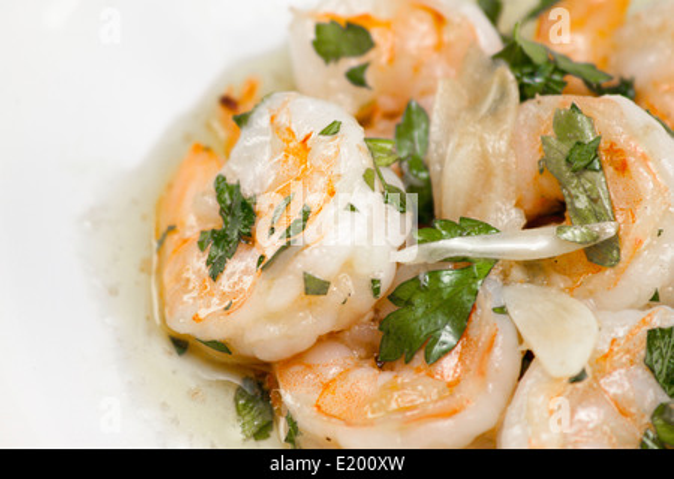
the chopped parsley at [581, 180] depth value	6 inches
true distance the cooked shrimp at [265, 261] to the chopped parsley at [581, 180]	2 inches
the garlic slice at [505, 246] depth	6 inches
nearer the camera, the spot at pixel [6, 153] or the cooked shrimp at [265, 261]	the cooked shrimp at [265, 261]
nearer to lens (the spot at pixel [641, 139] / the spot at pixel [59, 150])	the spot at pixel [641, 139]
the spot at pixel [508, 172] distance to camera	6 inches
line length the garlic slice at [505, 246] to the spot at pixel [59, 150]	3 inches
